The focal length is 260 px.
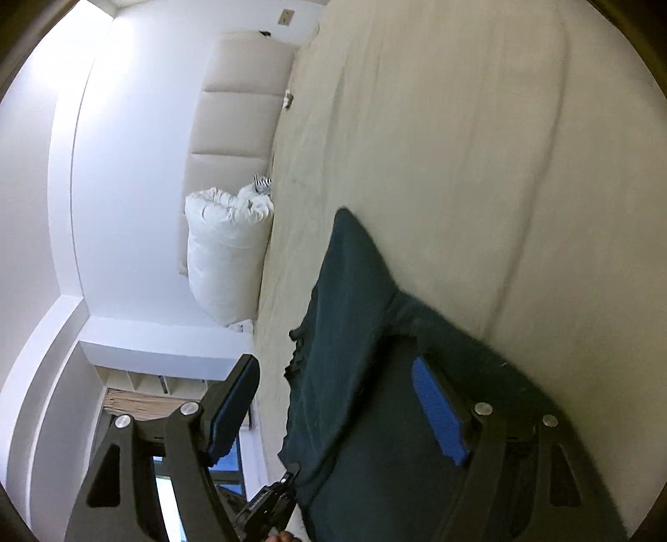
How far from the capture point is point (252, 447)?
6.387 ft

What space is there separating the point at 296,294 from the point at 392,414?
340 millimetres

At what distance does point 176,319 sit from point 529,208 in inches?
95.45

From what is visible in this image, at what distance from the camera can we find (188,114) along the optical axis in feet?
4.382

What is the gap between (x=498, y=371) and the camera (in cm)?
8.1

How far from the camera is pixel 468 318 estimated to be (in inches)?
3.94

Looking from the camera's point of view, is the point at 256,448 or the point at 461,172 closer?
the point at 461,172

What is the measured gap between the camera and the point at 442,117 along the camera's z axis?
4.47 inches

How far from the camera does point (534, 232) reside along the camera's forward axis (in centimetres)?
6.9

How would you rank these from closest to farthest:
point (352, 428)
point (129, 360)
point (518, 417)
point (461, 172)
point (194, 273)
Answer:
point (518, 417) < point (461, 172) < point (352, 428) < point (194, 273) < point (129, 360)

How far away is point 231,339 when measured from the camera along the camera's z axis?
6.649 ft

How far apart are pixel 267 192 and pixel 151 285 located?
1.356 metres

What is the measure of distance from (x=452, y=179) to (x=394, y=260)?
0.066m

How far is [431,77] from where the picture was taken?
0.118 metres

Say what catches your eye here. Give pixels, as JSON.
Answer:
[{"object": "sweater", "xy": [345, 316]}]

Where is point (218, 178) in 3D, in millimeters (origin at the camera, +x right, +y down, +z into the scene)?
(-797, -753, 1511)

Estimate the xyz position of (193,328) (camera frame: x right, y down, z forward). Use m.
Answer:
(-1.247, 0.356, 1.999)

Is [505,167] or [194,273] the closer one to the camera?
[505,167]
